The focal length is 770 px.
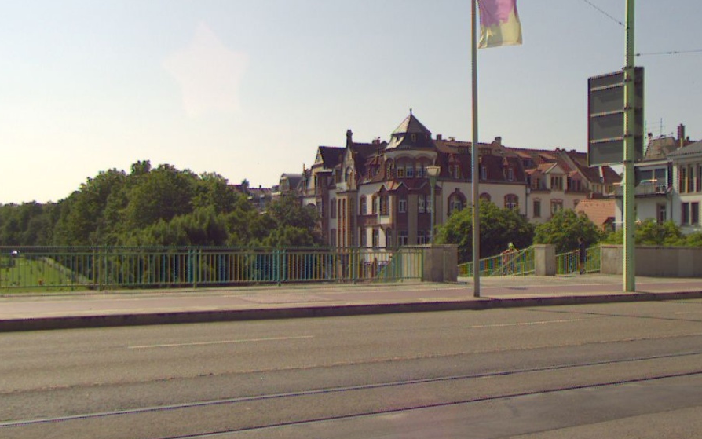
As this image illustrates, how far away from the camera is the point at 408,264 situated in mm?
26175

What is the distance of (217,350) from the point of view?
9936 millimetres

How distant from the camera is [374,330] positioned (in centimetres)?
1224

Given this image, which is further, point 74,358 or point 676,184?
point 676,184

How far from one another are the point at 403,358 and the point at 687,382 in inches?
114

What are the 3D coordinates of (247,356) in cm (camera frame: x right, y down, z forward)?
(-127, 161, 943)

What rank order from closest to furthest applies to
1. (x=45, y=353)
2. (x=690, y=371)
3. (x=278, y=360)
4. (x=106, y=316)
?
(x=690, y=371) < (x=278, y=360) < (x=45, y=353) < (x=106, y=316)

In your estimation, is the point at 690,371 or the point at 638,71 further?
the point at 638,71

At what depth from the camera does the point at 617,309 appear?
1590 centimetres

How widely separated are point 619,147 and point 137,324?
1475 centimetres

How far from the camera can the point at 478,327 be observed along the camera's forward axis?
41.0ft

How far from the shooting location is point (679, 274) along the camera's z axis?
2638 centimetres

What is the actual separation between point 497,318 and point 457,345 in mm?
3906

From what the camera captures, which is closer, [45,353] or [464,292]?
[45,353]

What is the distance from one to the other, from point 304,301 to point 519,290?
5.99m

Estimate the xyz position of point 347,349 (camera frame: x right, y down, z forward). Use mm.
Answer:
(-49, 1623, 9976)

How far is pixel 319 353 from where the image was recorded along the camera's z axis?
31.7 feet

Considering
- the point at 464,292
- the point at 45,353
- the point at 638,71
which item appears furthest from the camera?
the point at 638,71

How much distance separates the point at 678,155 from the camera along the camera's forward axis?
64.2 meters

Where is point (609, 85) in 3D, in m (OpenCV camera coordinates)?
(7.58, -3.77, 22.82)

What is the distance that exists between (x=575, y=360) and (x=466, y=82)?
1119 cm

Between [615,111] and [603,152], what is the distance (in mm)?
1201

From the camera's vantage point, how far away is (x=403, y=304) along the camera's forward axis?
1724 cm
